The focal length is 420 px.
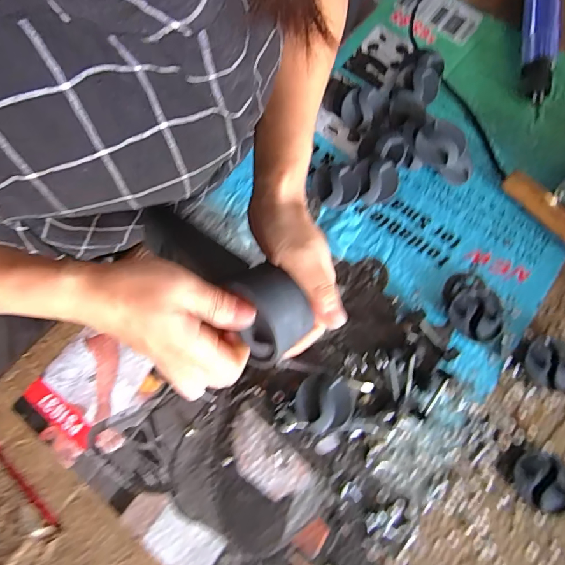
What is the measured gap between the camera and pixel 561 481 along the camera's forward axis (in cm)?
44.3

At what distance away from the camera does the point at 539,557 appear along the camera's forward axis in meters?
0.439

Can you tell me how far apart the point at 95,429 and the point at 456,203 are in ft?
1.587

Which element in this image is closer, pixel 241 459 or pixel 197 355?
pixel 197 355

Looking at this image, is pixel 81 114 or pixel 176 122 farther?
pixel 176 122

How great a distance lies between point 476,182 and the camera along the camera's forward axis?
1.751ft

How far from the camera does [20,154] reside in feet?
0.607

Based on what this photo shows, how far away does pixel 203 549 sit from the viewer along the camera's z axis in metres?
0.410

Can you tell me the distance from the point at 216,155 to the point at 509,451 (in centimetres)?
42.1

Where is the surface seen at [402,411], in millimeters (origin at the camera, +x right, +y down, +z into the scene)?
(120, 129, 453)

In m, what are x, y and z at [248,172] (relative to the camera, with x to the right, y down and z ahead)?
(-0.044, -0.140, 0.512)

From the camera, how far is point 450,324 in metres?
0.477

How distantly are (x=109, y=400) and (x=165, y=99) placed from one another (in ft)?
1.109

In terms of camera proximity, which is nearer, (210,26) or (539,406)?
(210,26)

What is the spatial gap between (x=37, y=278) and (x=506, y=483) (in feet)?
1.530

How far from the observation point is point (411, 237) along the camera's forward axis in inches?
20.10

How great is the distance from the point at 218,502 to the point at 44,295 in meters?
0.280

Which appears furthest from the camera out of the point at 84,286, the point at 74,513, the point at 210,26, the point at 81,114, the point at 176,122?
the point at 74,513

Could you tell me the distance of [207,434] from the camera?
1.436 feet

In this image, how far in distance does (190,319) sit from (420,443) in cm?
30.2

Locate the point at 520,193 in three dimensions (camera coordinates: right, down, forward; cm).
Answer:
(28.3, -10.9, 51.7)

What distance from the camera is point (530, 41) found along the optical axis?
576mm

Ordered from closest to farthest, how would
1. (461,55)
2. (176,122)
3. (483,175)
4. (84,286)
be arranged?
(176,122), (84,286), (483,175), (461,55)
